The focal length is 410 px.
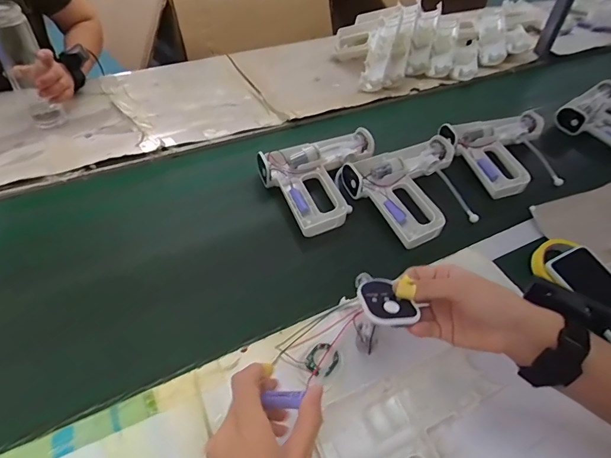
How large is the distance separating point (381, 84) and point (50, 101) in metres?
0.69

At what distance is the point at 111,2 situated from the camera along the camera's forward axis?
1492 millimetres

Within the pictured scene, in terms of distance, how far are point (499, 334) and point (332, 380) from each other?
0.19 meters

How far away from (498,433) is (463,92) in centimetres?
82.6

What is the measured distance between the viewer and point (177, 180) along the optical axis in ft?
2.35

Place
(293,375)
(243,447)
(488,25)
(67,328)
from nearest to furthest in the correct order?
(243,447) → (293,375) → (67,328) → (488,25)

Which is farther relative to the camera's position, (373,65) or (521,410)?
(373,65)

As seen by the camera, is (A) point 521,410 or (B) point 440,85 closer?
(A) point 521,410

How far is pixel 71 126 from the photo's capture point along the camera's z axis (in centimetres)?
80.7

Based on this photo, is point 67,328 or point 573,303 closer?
point 573,303

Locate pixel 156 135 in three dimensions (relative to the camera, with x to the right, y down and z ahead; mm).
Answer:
(-291, -183, 797)

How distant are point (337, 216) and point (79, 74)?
0.65 m

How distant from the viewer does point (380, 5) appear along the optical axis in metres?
1.89

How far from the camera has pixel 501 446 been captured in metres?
0.43

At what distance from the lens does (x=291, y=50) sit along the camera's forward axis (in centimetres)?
101.6

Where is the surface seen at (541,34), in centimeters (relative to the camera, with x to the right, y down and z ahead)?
(69.9, -57.6, 121.0)

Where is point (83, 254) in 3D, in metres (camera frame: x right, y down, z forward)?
(-0.376, 0.044, 0.691)

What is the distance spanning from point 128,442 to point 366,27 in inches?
40.09

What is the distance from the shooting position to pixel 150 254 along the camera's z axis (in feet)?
2.35

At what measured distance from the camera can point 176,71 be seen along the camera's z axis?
1024mm

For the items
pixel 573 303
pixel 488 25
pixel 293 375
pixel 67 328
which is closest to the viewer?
pixel 573 303

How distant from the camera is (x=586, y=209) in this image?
25.62 inches

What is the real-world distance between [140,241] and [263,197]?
0.23 m
